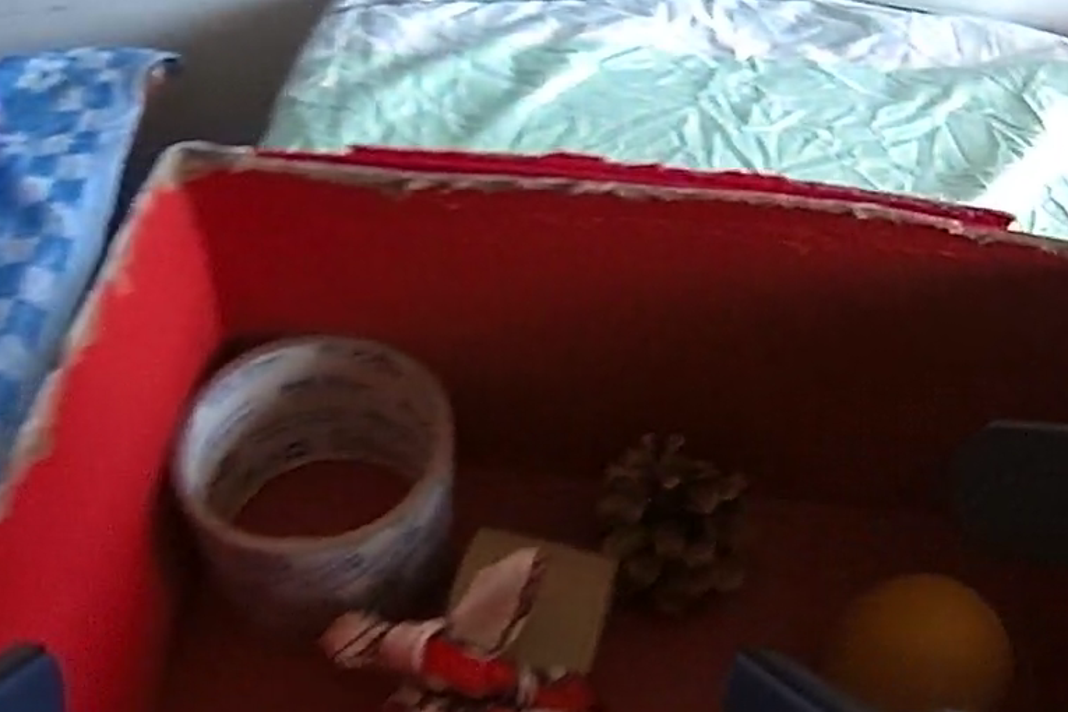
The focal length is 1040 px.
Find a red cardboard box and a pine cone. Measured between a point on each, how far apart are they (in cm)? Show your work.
Red cardboard box: at (821, 341), depth ≈ 29.3 cm
Pine cone: at (673, 531), depth ≈ 30.7 cm
Difference in the image plane ≈ 7.1 cm
Depth difference = 30.7 - 29.3 = 1.4 cm
Total distance = √(difference in the image plane² + depth difference²) = √(7.1² + 1.4²) = 7.2 cm
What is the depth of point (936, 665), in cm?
24.4
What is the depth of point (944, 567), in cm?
32.7
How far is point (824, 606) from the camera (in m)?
0.322
